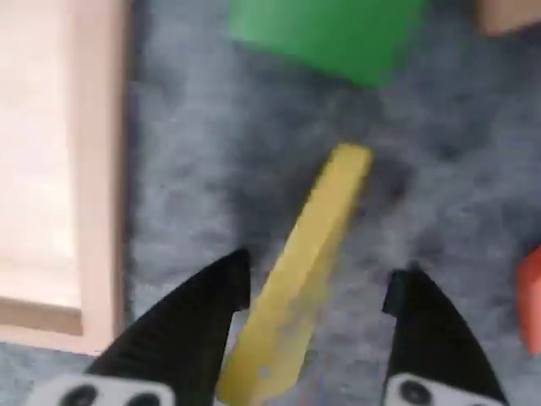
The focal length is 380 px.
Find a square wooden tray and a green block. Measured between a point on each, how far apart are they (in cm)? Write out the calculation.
Square wooden tray: at (61, 46), depth ~ 8.9 cm
Green block: at (352, 40), depth ~ 7.9 cm
Gap across the image ~ 6.5 cm
Depth gap = 8.9 - 7.9 = 1.0 cm
Total distance = sqrt(gap across the image**2 + depth gap**2) = sqrt(6.5**2 + 1.0**2) = 6.6 cm
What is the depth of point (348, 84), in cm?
9.3
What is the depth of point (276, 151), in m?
0.104
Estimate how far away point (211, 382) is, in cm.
9.1
